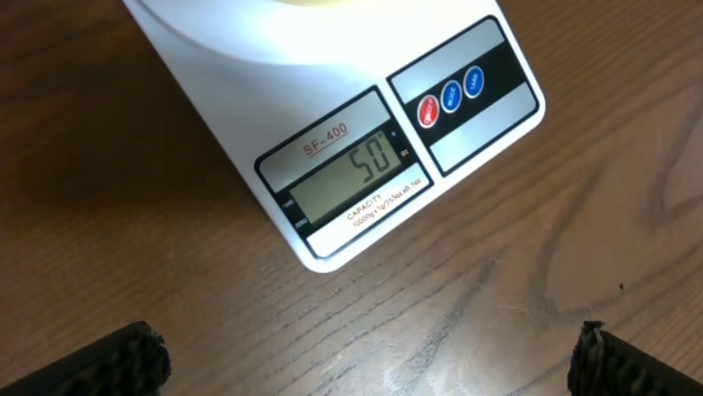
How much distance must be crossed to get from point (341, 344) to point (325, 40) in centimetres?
14.1

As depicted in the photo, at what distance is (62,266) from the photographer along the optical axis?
19.3cm

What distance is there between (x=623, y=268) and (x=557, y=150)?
7.9 cm

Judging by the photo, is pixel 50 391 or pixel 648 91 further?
pixel 648 91

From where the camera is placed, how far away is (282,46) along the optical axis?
182 millimetres

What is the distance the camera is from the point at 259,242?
207 mm

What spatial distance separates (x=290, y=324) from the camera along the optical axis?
0.208 m

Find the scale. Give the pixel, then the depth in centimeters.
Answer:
(341, 107), 19.5 centimeters

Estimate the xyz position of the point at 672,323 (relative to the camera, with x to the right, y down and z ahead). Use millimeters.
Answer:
(190, 74, 245)

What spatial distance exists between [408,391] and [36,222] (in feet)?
0.613

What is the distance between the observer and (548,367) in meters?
0.229

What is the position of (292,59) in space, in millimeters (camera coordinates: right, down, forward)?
(-25, -59, 186)

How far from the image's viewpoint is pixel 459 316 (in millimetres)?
222

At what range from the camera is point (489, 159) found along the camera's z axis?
23.1cm

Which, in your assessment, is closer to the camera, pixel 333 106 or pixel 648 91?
pixel 333 106

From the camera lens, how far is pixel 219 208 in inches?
8.08

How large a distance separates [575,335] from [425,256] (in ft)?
0.324

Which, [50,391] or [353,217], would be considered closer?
[50,391]
